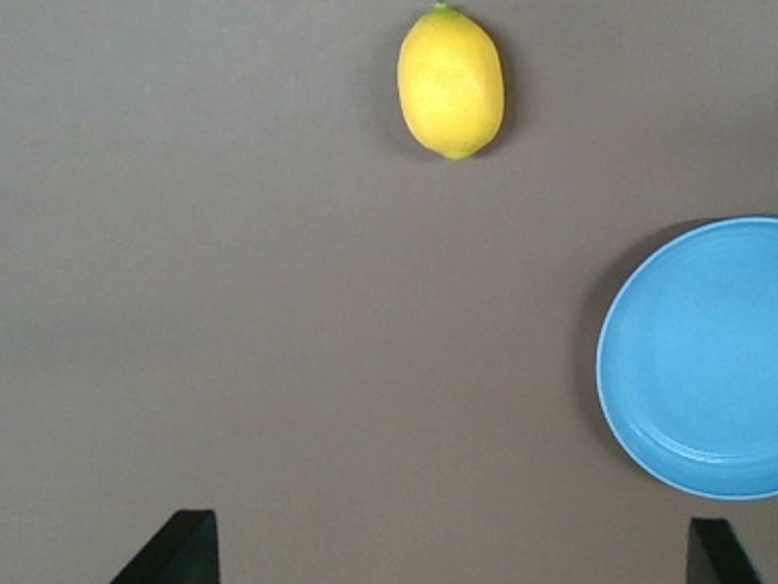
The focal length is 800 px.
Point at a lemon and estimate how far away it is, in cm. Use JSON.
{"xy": [449, 73], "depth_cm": 45.4}
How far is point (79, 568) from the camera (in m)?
0.599
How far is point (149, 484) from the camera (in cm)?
58.2
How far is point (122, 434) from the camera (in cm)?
57.3
